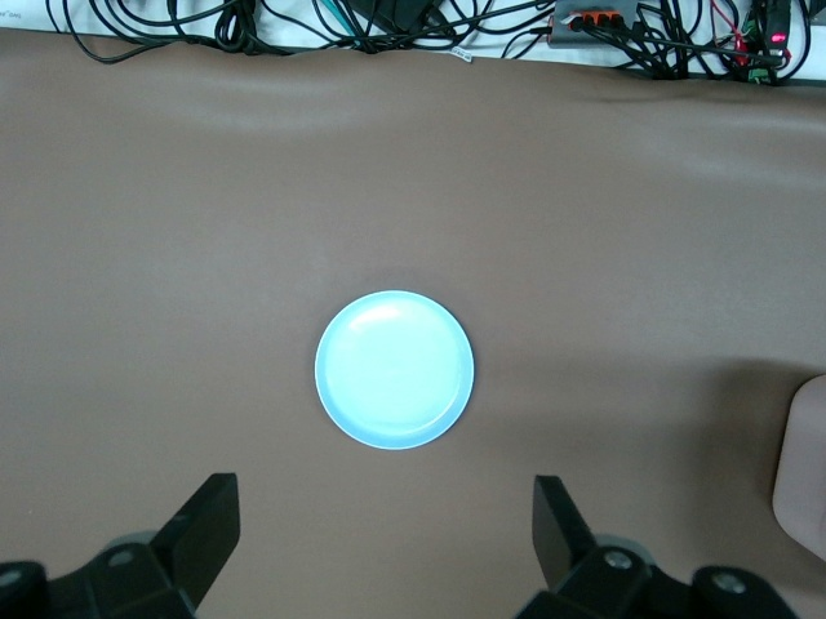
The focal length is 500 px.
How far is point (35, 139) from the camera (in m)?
0.623
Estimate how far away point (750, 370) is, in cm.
58.5
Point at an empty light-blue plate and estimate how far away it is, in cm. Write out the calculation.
Location: (394, 369)
Edges: (315, 370), (474, 370)
Size in the image = 474 - 315 = 159 px
True size ≈ 18.6 cm
Distance from the camera = focal length × true size / size in the image = 500 × 18.6 / 159 = 58.5 cm
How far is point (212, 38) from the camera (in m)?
0.612
